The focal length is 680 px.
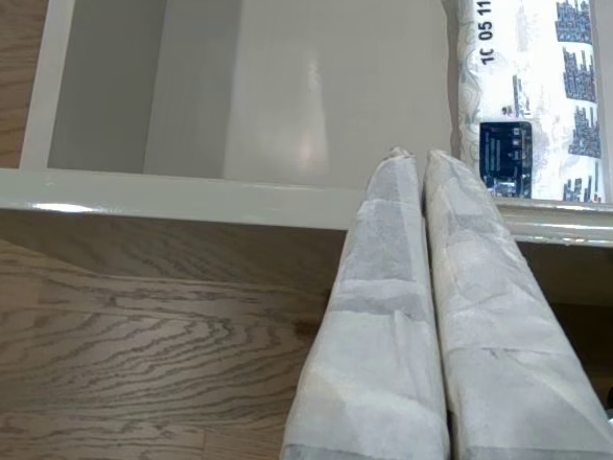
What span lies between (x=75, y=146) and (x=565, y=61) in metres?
0.34

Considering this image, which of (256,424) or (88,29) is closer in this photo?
(88,29)

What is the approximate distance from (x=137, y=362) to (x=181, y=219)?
631 millimetres

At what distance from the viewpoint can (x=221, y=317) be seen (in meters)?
0.89

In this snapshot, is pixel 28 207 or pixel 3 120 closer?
pixel 28 207

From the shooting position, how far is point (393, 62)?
530mm

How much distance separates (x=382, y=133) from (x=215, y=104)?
13.1 cm

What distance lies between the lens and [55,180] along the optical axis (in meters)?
0.31

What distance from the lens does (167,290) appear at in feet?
2.96

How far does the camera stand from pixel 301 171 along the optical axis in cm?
51.4

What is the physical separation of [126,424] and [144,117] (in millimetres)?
493

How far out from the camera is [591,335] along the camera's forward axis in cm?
84.8

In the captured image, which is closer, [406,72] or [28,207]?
[28,207]

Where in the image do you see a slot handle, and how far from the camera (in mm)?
(588,225), 285 mm

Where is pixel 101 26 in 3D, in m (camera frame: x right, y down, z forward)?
(-0.124, -0.125, 0.424)

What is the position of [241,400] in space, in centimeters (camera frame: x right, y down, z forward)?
(-7.7, 21.3, 86.7)

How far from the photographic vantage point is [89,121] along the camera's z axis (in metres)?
0.42

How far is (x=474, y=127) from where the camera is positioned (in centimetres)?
48.3
